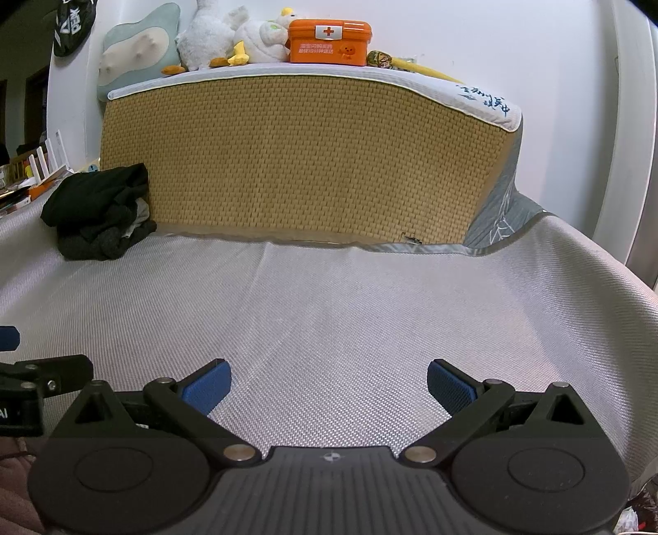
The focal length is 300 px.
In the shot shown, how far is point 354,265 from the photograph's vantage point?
0.595 m

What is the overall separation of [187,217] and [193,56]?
44.0 centimetres

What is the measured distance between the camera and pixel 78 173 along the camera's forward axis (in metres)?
0.529

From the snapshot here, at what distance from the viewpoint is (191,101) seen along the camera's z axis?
570mm

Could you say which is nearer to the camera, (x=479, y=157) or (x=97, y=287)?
(x=97, y=287)

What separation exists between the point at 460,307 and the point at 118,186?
2.404 ft

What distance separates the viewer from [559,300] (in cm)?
45.9

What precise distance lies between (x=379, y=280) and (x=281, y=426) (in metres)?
0.333

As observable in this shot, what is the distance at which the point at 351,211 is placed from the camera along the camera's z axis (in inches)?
26.33

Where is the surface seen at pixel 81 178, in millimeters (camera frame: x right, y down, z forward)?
(-575, -275, 513)

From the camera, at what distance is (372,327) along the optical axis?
1.482ft

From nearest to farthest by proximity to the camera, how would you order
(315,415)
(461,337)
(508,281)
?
(315,415) → (461,337) → (508,281)

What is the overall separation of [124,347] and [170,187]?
0.459 meters

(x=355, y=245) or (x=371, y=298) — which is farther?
(x=355, y=245)

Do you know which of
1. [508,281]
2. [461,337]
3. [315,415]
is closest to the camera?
[315,415]

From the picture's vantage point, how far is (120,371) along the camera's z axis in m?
0.327

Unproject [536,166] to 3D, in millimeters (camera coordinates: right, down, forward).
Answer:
(653, -405, 743)

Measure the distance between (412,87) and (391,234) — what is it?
1.130 feet

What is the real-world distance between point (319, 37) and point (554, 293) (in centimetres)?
72.5

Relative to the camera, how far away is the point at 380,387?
0.356 metres

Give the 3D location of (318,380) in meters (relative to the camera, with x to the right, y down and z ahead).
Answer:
(-0.011, 0.101, 0.362)

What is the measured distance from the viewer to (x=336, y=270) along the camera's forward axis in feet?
1.883

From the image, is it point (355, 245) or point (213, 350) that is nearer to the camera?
point (213, 350)
